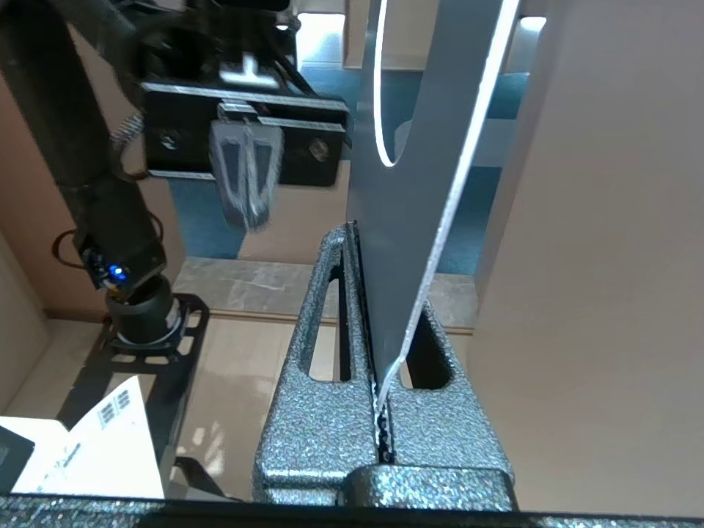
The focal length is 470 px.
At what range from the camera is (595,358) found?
0.54 metres

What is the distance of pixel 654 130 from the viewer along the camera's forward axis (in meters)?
0.47

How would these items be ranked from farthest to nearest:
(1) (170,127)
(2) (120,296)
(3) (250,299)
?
(3) (250,299)
(2) (120,296)
(1) (170,127)

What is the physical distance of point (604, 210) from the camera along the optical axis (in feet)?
1.85

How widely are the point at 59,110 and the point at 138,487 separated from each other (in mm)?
354

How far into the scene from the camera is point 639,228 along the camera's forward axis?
480 mm

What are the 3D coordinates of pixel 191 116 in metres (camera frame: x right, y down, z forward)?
(-0.088, -0.080, 0.249)

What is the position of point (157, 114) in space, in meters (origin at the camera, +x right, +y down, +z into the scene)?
(-0.105, -0.080, 0.245)

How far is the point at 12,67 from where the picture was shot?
366 mm

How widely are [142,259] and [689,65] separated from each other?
0.58 metres

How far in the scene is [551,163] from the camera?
31.05 inches

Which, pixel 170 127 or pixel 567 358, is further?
pixel 567 358

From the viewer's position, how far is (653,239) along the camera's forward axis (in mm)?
454

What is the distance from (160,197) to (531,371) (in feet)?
3.71

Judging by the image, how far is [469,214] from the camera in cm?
181.4

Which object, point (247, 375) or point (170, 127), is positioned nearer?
point (170, 127)

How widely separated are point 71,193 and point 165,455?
32.0cm
